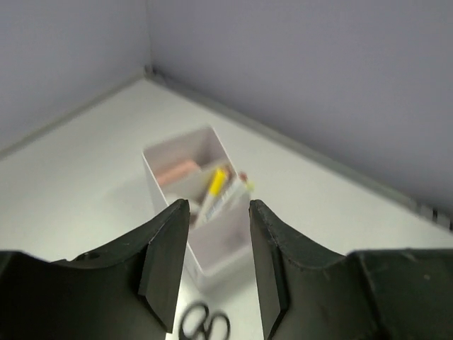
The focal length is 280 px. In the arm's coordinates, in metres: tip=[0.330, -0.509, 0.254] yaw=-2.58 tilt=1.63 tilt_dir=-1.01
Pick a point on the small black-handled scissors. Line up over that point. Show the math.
Small black-handled scissors: at (208, 319)
Where the gripper would land: (201, 323)
Gap right in the image ≈ 0.007 m
Gap up in the image ≈ 0.006 m
Image right, in the arm's axes = (cos(yaw), sin(yaw)) = (cos(-2.58), sin(-2.58)) = (-0.846, -0.533)
Image up, in the arm's axes = (-sin(yaw), cos(yaw)) = (0.533, -0.846)
Move = gap right × image right + gap up × image up = 0.007 × (-0.846, -0.533) + 0.006 × (0.533, -0.846) = (-0.003, -0.009) m
Target = tip + move = (0.330, -0.509) + (-0.003, -0.009) = (0.327, -0.518) m
Distance to move = √((-0.003)² + (-0.009)²) = 0.009 m
Lined up already (within 0.02 m)? 0.009 < 0.02, so yes
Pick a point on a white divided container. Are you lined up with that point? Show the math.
White divided container: at (219, 244)
Where the gripper would land: (201, 323)
Gap right in the image ≈ 0.019 m
Gap up in the image ≈ 0.100 m
Image right, in the arm's axes = (cos(yaw), sin(yaw)) = (cos(-2.58), sin(-2.58)) = (-0.846, -0.533)
Image up, in the arm's axes = (-sin(yaw), cos(yaw)) = (0.533, -0.846)
Move = gap right × image right + gap up × image up = 0.019 × (-0.846, -0.533) + 0.100 × (0.533, -0.846) = (0.037, -0.095) m
Target = tip + move = (0.330, -0.509) + (0.037, -0.095) = (0.367, -0.604) m
Distance to move = √(0.037² + (-0.095)²) = 0.102 m
Lined up (within 0.02 m)? 0.102 ≥ 0.02, so no
